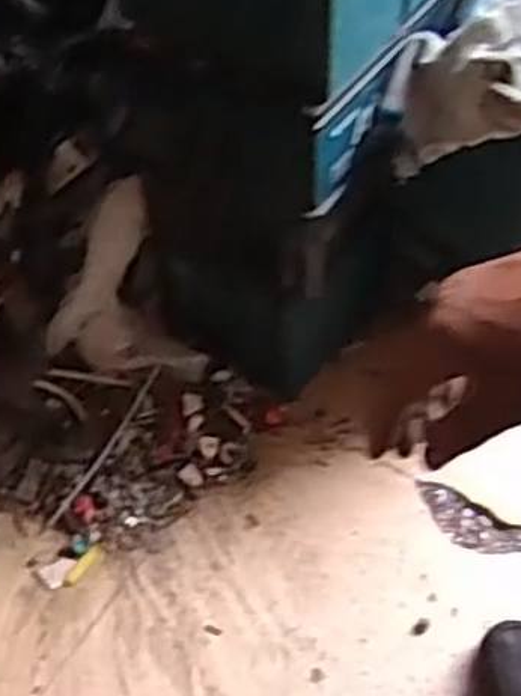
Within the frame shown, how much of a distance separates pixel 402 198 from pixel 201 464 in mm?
337

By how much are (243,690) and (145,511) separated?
0.213 m

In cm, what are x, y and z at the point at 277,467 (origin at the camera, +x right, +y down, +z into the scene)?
(1.8, 12.8, 105.1)

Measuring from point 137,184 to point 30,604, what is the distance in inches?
16.73

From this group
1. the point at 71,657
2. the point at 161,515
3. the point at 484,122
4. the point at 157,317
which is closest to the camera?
the point at 484,122

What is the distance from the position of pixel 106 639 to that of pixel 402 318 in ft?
1.510

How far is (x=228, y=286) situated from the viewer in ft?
3.443

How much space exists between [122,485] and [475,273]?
0.591 m

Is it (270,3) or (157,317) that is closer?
(270,3)

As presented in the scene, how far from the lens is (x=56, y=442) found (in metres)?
1.036

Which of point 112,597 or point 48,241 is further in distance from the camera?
point 48,241

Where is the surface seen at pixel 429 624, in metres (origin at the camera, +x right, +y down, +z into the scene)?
(0.160, 0.261, 0.923)

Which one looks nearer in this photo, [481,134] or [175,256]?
[481,134]

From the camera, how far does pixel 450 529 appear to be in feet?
3.256

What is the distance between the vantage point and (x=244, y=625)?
0.938 metres

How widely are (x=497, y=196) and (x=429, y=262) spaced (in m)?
0.096

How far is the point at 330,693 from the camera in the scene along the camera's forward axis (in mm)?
892

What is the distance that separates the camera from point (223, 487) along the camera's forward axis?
103.1 cm

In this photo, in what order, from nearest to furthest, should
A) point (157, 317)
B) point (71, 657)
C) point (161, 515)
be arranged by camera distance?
point (71, 657) → point (161, 515) → point (157, 317)

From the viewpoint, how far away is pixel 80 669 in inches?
36.01

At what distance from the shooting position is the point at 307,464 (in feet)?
3.447

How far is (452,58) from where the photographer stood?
2.755 feet

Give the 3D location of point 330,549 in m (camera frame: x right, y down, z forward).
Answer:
(0.070, 0.202, 0.986)
